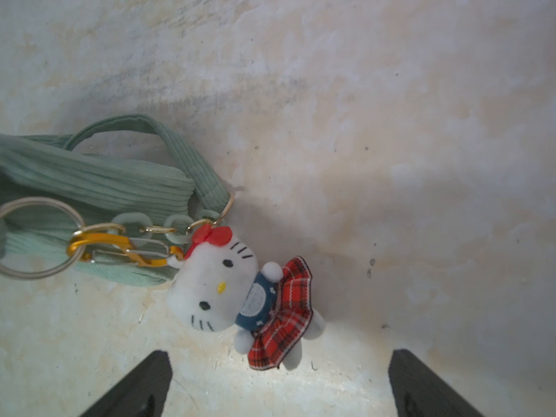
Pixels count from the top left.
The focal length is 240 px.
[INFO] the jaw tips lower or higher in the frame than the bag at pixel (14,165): lower
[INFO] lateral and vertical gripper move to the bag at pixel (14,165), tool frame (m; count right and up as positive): [-0.14, 0.05]
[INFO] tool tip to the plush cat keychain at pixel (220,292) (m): 0.05
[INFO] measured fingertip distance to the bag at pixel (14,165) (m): 0.16
